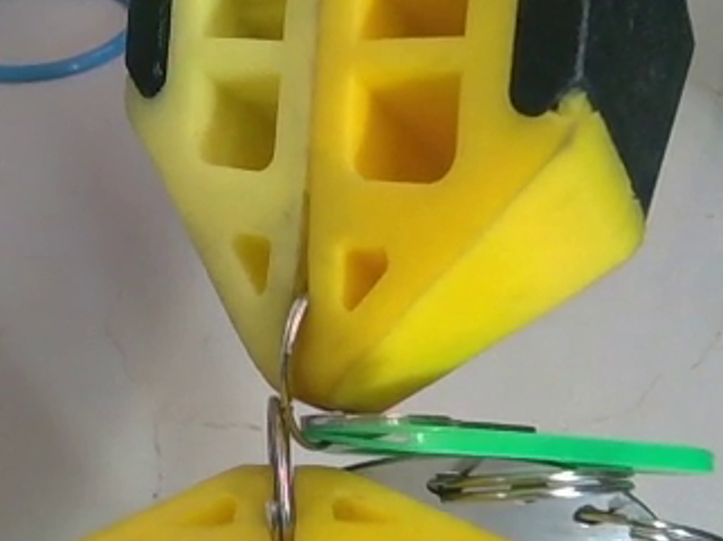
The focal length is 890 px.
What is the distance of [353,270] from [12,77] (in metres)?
0.436

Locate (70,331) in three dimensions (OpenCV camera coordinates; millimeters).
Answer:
(-115, 24, 344)

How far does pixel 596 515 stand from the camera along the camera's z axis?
11.4 cm

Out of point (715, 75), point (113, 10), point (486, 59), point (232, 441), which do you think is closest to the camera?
point (486, 59)

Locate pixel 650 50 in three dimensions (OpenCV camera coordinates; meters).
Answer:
(0.030, -0.023, 0.093)

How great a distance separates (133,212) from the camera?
391 millimetres

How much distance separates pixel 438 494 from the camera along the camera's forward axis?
0.360 feet

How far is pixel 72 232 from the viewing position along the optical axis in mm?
382

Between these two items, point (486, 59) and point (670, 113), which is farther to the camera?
point (670, 113)

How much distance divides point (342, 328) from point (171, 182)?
25 millimetres

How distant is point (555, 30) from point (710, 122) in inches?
15.27

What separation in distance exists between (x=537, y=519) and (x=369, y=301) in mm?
44

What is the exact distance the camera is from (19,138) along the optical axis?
0.429m

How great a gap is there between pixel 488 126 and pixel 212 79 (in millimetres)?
31

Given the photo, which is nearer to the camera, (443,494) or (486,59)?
(486,59)

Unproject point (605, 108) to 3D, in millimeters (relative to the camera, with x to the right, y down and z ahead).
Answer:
(21, -14, 78)

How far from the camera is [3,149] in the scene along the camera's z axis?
0.424 metres

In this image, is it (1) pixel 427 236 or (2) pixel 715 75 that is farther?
(2) pixel 715 75

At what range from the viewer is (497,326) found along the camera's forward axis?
0.094 metres

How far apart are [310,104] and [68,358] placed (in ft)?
0.909

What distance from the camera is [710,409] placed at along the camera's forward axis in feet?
1.043

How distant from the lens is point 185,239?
1.244 feet

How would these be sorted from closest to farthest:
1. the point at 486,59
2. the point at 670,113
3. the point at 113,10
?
the point at 486,59 → the point at 670,113 → the point at 113,10
